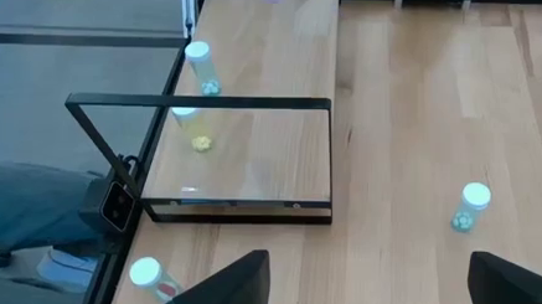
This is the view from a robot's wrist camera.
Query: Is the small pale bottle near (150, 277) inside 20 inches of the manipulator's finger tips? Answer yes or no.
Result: yes
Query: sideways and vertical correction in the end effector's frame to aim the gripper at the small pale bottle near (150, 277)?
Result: left by 6.8 inches; down by 5.1 inches
